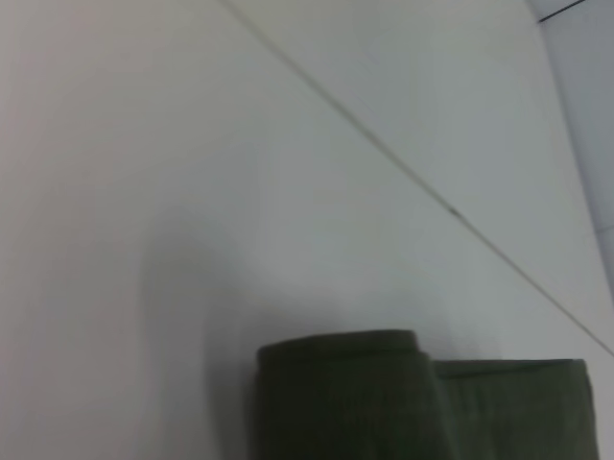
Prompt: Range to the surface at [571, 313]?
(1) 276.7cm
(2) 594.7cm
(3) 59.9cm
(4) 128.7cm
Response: (3) 59.9cm

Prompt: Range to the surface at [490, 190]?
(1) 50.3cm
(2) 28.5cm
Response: (1) 50.3cm

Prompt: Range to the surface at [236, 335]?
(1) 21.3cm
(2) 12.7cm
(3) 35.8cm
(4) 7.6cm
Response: (1) 21.3cm

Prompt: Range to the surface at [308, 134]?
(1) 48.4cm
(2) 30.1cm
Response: (2) 30.1cm

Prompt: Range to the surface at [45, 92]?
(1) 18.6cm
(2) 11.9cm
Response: (1) 18.6cm

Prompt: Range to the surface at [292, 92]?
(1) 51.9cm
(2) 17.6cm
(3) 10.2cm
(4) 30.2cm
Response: (4) 30.2cm

